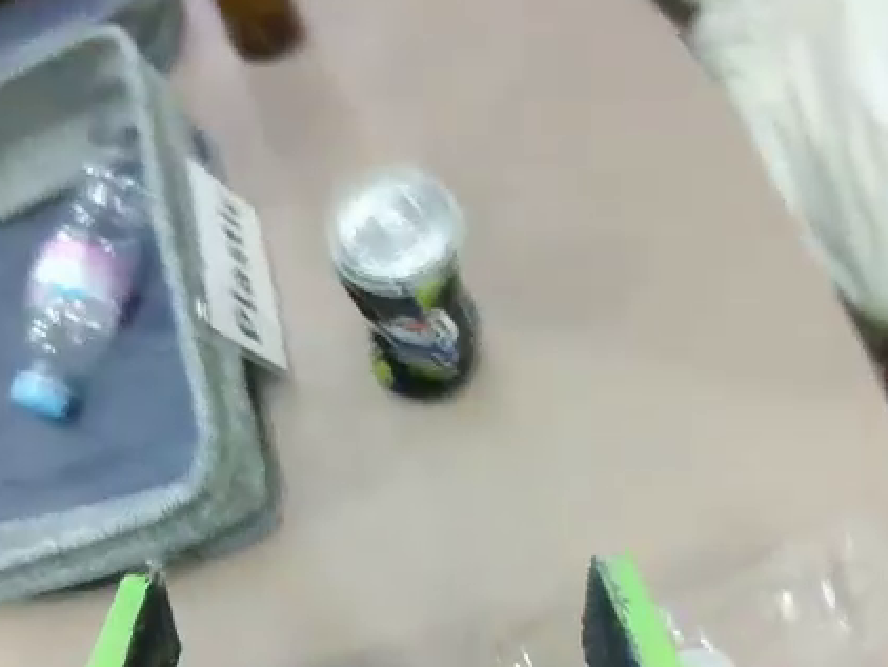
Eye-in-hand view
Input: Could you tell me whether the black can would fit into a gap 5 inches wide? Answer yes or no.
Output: Yes.
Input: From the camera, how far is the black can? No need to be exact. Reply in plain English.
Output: Looks like 12 inches.
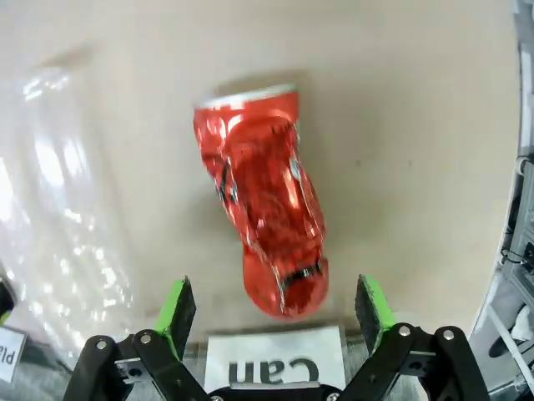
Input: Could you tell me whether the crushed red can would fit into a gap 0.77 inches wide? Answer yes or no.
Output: No.
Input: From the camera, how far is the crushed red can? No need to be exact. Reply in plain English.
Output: Looks like 5 inches.
